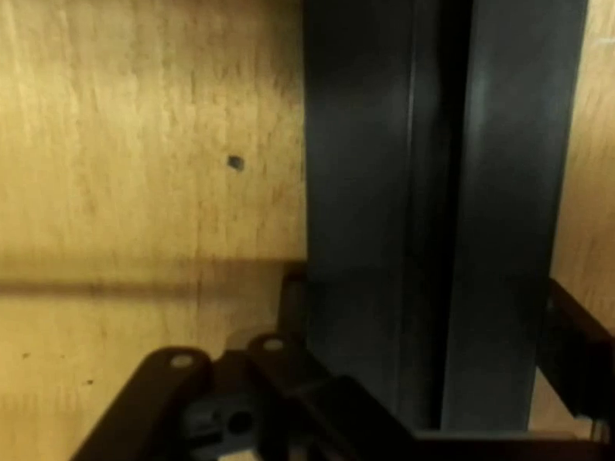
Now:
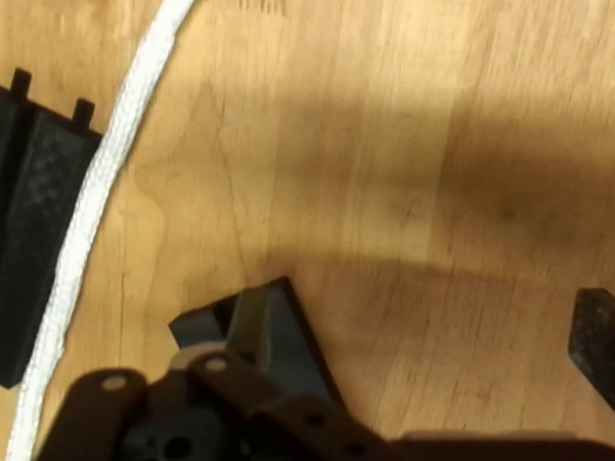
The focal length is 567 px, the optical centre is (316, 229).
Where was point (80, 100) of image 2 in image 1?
out of view
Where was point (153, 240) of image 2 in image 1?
out of view
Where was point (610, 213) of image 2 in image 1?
out of view
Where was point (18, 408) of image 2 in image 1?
out of view
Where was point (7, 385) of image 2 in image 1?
out of view
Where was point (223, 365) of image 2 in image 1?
on the gripper
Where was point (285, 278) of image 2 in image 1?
out of view
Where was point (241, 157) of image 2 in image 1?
out of view
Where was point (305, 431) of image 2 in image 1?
on the gripper
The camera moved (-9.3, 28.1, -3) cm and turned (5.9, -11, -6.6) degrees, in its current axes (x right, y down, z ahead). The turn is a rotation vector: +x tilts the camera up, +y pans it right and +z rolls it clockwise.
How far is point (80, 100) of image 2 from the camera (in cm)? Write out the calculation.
Same point in image 1: out of view, so can't triangulate
Depth by eye ≈ 28.0 cm
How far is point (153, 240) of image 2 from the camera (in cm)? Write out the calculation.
Same point in image 1: out of view, so can't triangulate
Depth by eye ≈ 29.0 cm
